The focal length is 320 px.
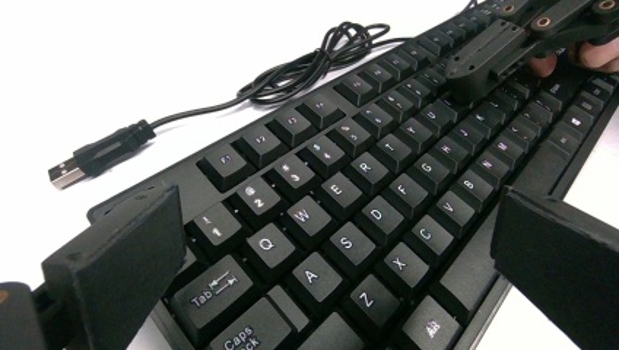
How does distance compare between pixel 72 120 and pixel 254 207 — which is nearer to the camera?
pixel 254 207

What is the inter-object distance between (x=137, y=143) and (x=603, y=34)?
22.9cm

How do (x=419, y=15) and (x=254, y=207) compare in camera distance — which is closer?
(x=254, y=207)

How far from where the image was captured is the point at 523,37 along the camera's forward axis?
160mm

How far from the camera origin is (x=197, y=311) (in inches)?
3.90

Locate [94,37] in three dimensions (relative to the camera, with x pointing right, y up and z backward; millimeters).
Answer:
(-141, 90, -205)

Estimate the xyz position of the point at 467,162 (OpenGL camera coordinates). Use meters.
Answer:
(0.080, 0.006, -0.160)

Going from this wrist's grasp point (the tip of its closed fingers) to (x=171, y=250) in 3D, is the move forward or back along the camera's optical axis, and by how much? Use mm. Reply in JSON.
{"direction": "back", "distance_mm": 32}

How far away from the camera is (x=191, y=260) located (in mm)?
108

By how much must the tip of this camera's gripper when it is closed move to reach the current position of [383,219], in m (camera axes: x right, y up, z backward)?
(0.020, -0.011, -0.015)

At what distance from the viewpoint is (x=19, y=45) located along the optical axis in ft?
0.63

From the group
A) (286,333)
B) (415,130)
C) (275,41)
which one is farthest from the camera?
(275,41)

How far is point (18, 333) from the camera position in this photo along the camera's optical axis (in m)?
0.04

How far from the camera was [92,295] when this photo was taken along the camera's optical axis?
5.4 cm

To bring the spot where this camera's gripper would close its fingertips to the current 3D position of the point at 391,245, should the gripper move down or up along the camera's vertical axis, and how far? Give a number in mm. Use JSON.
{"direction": "down", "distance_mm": 21}

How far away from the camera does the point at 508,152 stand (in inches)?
6.45

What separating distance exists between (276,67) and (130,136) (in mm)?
97

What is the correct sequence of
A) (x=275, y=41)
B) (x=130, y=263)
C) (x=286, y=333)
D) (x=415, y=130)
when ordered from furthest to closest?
1. (x=275, y=41)
2. (x=415, y=130)
3. (x=286, y=333)
4. (x=130, y=263)

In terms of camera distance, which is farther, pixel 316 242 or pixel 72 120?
pixel 72 120

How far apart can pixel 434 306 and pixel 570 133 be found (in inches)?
5.74

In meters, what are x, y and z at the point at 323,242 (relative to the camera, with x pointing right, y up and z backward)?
(0.005, -0.027, -0.125)

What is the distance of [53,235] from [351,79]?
0.515ft

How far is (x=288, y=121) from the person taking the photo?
15.1 centimetres

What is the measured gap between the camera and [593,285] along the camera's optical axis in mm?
62

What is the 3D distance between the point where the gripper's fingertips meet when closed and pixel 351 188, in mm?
23

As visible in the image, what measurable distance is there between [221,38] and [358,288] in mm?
193

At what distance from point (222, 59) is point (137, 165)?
0.313ft
